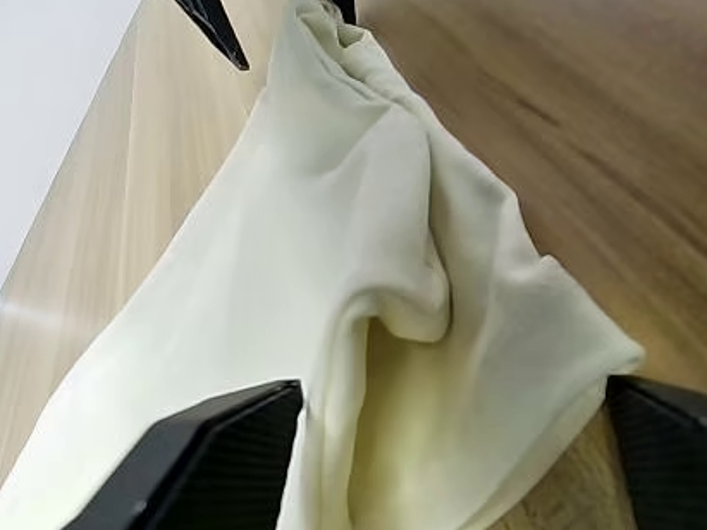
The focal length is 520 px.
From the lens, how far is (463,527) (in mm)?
99

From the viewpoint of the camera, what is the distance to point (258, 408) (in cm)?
8.4

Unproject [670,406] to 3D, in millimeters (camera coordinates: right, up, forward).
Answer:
(44, -20, 66)

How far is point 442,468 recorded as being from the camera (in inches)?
4.23

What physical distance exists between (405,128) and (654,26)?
0.209 ft

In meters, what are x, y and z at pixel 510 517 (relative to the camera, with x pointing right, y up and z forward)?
(0.030, -0.049, 0.094)

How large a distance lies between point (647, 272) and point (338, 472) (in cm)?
7.5

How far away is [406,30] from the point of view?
20.9 centimetres

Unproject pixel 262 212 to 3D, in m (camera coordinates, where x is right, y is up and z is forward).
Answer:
(-0.034, 0.019, 0.210)

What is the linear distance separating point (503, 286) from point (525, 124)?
5.8 centimetres

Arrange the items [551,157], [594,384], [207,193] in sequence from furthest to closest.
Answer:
[207,193], [551,157], [594,384]

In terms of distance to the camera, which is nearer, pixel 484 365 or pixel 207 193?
pixel 484 365

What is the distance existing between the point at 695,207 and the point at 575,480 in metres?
0.057

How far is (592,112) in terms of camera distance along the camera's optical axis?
12.2cm

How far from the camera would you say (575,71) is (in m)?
0.132

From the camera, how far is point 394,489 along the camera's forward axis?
0.115m

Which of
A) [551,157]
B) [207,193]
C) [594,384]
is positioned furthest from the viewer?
[207,193]

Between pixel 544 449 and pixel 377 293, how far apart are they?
0.151 feet

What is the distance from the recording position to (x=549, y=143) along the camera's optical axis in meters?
0.128

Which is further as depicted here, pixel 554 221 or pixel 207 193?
pixel 207 193

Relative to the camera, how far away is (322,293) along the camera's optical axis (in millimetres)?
148

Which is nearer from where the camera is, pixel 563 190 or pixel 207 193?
pixel 563 190

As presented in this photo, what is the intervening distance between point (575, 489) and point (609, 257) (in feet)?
0.155
